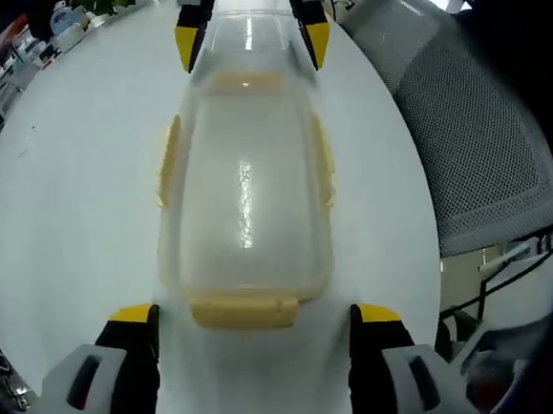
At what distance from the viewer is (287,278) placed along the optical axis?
4.98 inches

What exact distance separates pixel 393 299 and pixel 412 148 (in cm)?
15.0

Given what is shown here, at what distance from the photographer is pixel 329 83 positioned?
0.185 metres

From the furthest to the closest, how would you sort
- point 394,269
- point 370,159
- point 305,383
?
point 370,159 > point 394,269 > point 305,383

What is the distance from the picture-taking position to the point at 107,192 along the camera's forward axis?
0.129m

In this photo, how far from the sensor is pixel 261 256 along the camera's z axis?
12.9 centimetres

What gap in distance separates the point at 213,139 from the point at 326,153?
0.298ft

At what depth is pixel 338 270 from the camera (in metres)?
0.131

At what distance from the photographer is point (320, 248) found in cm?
13.4

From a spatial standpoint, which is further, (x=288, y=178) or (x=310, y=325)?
(x=288, y=178)

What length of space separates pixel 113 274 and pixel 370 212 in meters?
0.207

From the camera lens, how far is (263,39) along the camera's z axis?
0.206 metres

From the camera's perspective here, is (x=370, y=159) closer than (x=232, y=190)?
No

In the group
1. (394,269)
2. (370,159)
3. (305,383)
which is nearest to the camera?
(305,383)

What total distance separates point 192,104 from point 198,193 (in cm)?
9.2

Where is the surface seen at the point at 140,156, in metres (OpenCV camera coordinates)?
(-0.114, -0.044, 0.141)

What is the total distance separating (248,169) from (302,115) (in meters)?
0.071

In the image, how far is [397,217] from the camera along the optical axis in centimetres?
14.8

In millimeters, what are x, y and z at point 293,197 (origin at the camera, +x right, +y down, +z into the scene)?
(12, -6, 142)

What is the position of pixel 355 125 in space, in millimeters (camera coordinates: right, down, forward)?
(76, -77, 170)

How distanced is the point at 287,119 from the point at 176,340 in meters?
0.194

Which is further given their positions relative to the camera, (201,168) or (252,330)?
(201,168)

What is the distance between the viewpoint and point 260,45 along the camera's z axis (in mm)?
199
